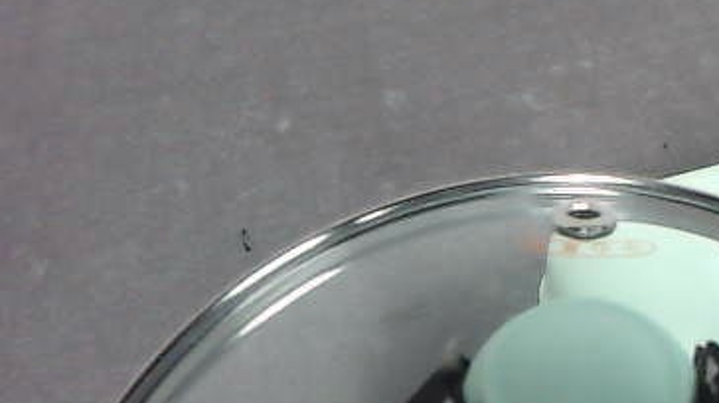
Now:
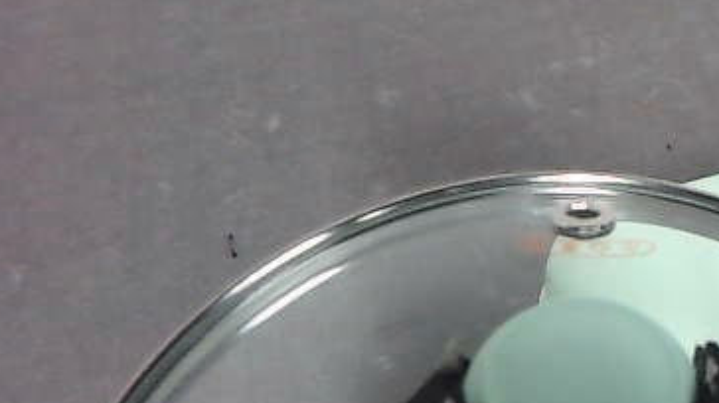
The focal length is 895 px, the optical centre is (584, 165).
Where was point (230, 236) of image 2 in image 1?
[243, 231]
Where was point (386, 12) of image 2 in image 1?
[392, 18]
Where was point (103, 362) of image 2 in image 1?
[123, 350]
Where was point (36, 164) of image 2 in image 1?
[57, 164]
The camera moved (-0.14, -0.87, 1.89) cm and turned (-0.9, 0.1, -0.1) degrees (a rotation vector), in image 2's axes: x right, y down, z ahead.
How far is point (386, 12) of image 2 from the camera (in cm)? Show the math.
Match in image 1: (392, 18)
Lens distortion: small
With the camera's turn undone = (392, 18) rotated by (0.9, -0.1, 0.1) degrees = (390, 3)
Shift in y = 3 - 12 = -9 px, too small to triangulate
Estimated depth ≈ 56.8 cm
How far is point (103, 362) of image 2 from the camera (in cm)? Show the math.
Match in image 1: (123, 350)
Lens distortion: small
With the camera's turn undone = (123, 350) rotated by (0.9, -0.1, 0.1) degrees = (122, 335)
Shift in y = 335 - 362 = -27 px
Pixels from centre = 335 - 165 = 170 px
Depth = (focal length * move down - pixels from centre * move ahead) / shift = (895 * (-0.87) - 170 * 1.89) / (-27) = (-778.65 - 321.3) / (-27) = -1099.95 / (-27) = 40.7 cm
